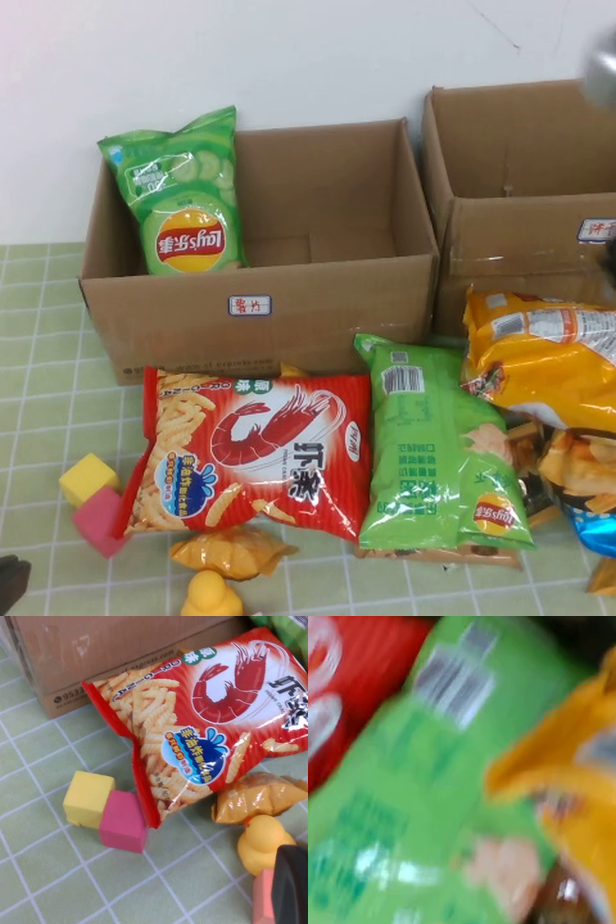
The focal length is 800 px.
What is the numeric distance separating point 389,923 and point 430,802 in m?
0.06

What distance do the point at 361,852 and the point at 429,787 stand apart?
4.0 cm

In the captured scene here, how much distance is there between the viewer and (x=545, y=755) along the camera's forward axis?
0.27 meters

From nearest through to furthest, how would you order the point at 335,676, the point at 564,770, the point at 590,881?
the point at 564,770, the point at 590,881, the point at 335,676

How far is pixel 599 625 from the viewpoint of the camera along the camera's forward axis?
16.59 inches

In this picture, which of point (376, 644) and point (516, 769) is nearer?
point (516, 769)

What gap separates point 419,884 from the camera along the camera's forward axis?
33.9 centimetres

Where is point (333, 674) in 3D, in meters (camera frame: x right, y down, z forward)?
(-0.058, -0.043, 0.362)

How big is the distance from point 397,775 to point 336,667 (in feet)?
0.20

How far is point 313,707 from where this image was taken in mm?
359

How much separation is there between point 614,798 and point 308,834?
0.14 m

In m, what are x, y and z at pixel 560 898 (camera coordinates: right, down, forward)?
(0.044, 0.058, 0.362)

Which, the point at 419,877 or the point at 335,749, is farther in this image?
the point at 335,749

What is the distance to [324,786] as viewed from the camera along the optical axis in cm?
35.3

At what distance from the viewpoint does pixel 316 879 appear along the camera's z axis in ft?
1.13

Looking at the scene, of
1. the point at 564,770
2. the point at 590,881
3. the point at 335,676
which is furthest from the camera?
the point at 335,676

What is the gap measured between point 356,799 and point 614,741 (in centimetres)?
12.0

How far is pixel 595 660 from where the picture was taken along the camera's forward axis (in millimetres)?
419

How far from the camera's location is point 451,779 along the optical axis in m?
0.34

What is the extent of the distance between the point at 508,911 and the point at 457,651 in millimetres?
116

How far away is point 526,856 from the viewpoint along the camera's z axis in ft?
1.11

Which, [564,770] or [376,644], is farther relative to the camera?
[376,644]

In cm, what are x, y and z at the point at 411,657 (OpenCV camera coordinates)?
(-2.4, -5.3, 37.8)
